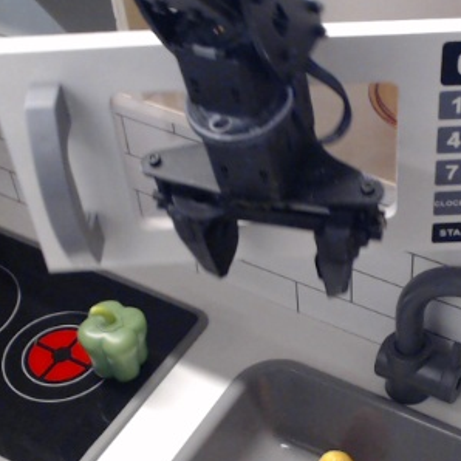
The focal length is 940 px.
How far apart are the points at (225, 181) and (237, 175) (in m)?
0.008
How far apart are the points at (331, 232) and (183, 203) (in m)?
0.067
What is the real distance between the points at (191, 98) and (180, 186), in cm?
5.9
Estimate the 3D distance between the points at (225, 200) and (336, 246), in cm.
5.4
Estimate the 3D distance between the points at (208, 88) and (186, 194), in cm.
7.7
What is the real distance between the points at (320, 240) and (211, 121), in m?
0.073
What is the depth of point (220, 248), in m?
0.432
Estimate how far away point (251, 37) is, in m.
0.301
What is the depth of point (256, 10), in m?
0.292
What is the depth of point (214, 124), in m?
0.343
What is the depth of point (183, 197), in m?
0.403
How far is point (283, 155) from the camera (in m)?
0.367
